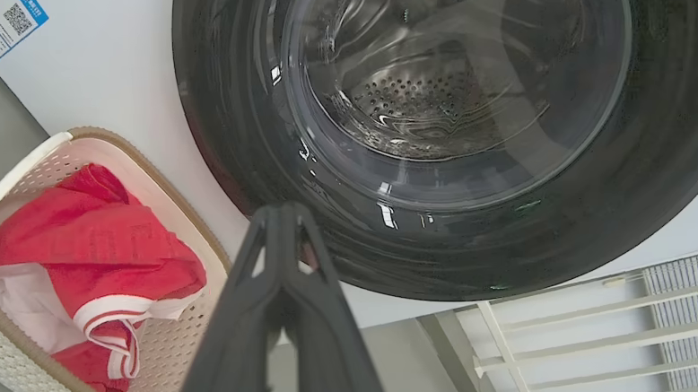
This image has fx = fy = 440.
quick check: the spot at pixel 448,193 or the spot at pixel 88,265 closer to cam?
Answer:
The spot at pixel 88,265 is closer.
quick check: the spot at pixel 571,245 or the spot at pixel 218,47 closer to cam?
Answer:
The spot at pixel 218,47 is closer.
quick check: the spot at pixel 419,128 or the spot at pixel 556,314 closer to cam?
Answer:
The spot at pixel 419,128 is closer.
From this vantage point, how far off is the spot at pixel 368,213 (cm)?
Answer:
It's 44.5 centimeters away.
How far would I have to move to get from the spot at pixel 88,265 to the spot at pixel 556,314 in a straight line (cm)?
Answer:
130.4 centimeters or so.
